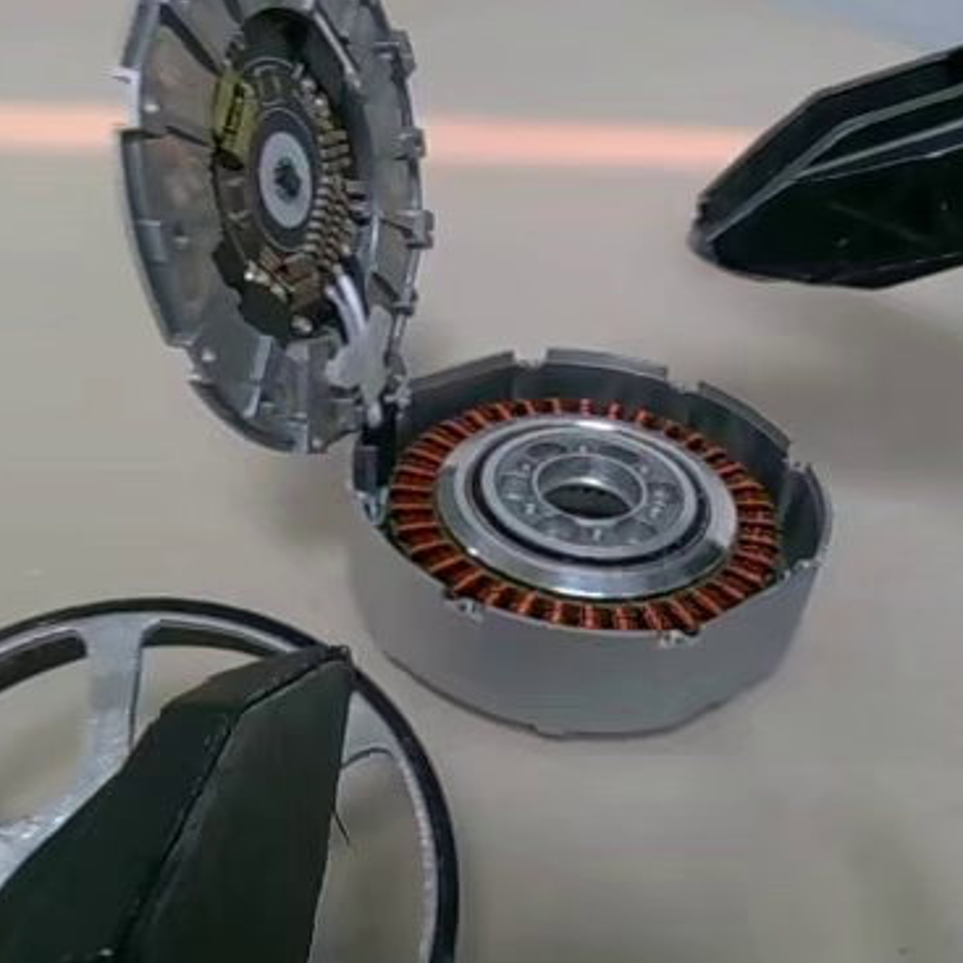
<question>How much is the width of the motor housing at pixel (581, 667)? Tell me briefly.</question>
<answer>Around 7.7 cm, I'd say.</answer>
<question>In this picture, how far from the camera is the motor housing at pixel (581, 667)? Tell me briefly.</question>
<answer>Maybe 16.8 cm.</answer>
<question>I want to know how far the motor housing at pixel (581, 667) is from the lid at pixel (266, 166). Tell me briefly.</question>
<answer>Estimated: 9.2 cm.</answer>
